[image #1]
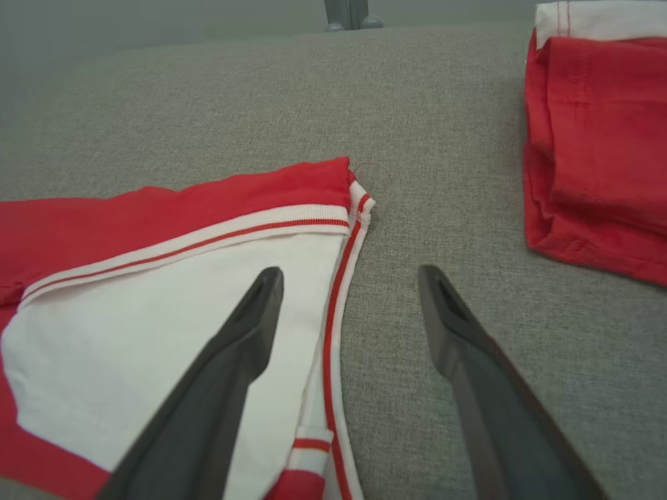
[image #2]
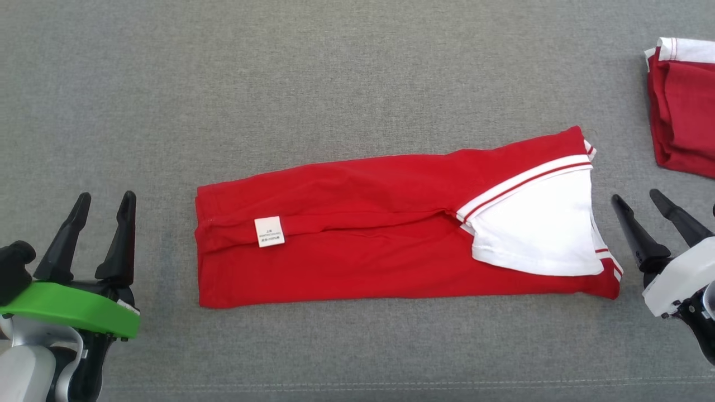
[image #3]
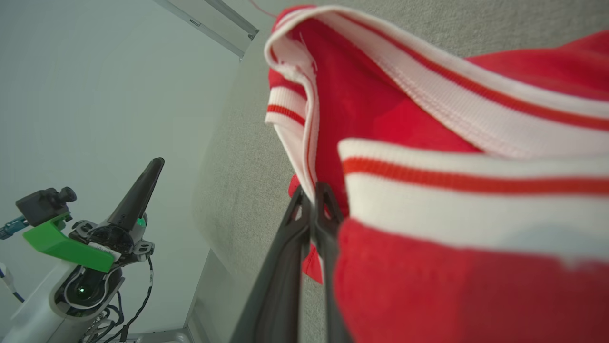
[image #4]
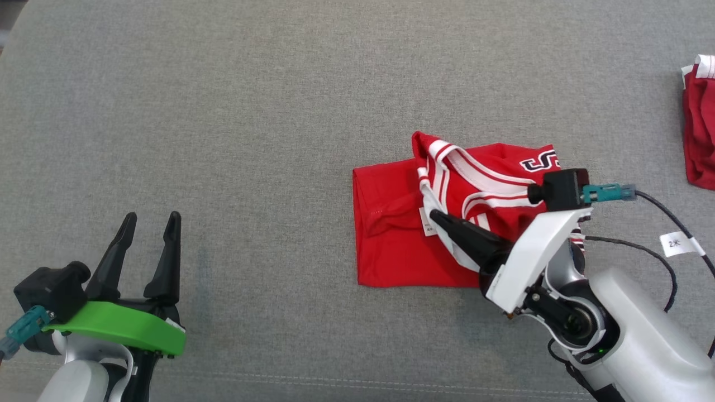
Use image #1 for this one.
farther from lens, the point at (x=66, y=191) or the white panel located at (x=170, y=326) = point at (x=66, y=191)
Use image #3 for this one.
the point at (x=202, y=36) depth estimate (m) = 0.854
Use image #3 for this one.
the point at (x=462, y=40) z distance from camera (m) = 0.148
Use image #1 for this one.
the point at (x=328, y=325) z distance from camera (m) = 0.159
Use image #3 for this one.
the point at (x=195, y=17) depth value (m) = 0.826
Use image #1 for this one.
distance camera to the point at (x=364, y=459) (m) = 0.134
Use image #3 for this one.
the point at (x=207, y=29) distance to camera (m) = 0.853
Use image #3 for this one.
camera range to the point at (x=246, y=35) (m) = 0.935
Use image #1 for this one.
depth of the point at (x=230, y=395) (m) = 0.070
